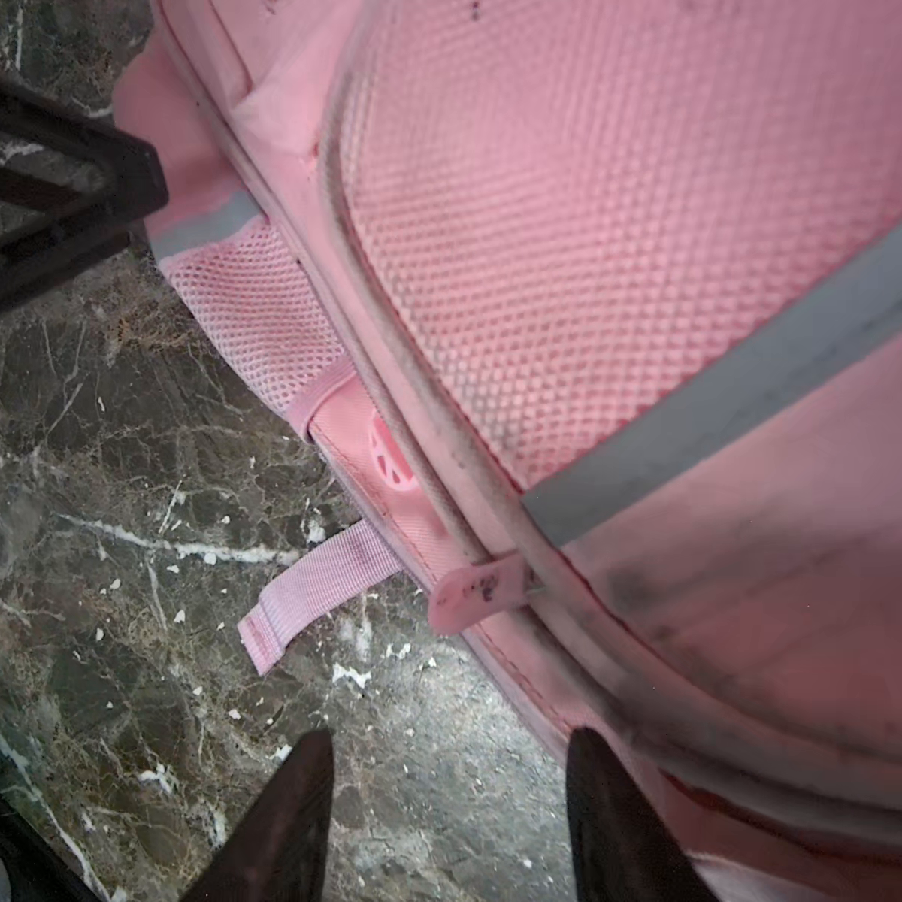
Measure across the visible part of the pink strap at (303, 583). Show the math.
True size ≈ 2.5 cm
Edge pixels: (291, 567), (326, 613)
Size in pixels = √((326 − 291)² + (613 − 567)²) = 58 px
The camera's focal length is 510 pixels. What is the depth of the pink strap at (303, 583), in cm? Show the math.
Depth = focal length × true size ÷ size in pixels = 510 × 2.5 ÷ 58 = 22.0 cm
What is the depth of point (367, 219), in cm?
9.6
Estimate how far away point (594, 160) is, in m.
0.076
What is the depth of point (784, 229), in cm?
6.5
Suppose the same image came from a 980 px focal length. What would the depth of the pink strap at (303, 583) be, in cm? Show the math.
Depth = focal length × true size ÷ size in pixels = 980 × 2.5 ÷ 58 = 42.2 cm
